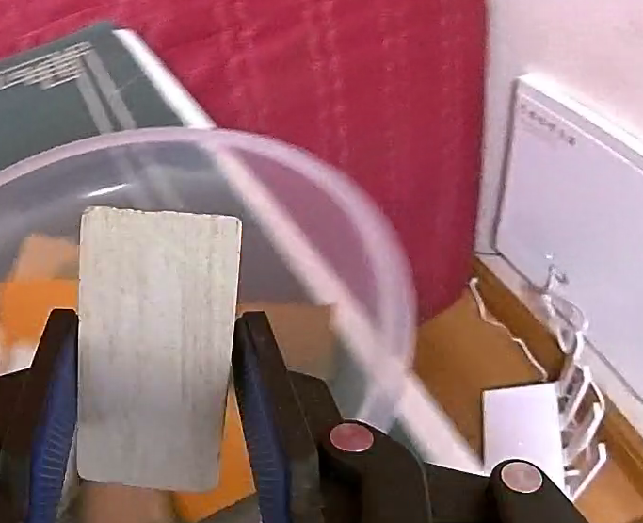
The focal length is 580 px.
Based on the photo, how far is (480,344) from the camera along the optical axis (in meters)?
1.071

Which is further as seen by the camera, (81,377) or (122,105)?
(122,105)

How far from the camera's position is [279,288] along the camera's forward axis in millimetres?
245

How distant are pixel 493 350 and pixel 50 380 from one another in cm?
105.0

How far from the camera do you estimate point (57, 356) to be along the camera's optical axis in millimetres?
94

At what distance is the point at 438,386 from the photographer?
1.020m

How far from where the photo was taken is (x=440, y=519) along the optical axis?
0.077 meters

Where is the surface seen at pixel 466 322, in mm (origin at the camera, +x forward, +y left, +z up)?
(1111, -287, -123)

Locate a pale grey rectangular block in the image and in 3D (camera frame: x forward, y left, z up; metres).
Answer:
(158, 348), at (0.108, 0.031, -0.017)

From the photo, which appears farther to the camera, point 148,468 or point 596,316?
point 596,316

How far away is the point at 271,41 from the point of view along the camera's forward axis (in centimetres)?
59.0

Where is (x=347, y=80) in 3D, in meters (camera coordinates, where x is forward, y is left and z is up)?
(0.673, -0.037, 0.212)

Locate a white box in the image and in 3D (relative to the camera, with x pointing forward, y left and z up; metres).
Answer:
(615, 235), at (0.730, -0.412, 0.020)

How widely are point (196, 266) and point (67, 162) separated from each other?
197mm

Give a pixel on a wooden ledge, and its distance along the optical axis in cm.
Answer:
(464, 348), 107.0 cm

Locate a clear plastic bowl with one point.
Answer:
(342, 197)

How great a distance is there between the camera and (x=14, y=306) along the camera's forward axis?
183 millimetres

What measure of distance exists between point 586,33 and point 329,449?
72.4 cm

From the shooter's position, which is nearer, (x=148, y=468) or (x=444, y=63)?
(x=148, y=468)

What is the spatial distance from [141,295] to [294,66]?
56.1 centimetres

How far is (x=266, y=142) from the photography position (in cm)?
26.1
